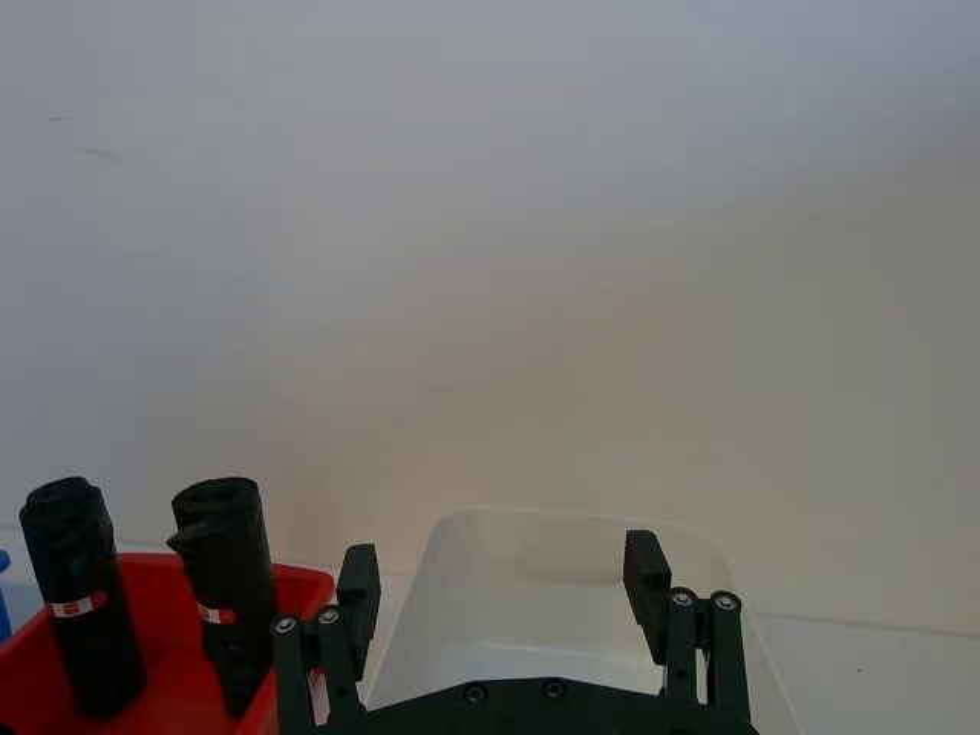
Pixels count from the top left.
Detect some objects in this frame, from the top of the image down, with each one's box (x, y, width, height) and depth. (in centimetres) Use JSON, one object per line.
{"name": "black plastic bag roll", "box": [20, 478, 127, 240], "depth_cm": 34.5}
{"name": "black plastic bag roll", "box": [167, 478, 110, 240], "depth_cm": 33.8}
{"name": "white plastic bin", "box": [368, 508, 433, 227], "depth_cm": 44.4}
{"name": "red plastic bin", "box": [0, 553, 334, 182], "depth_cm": 40.8}

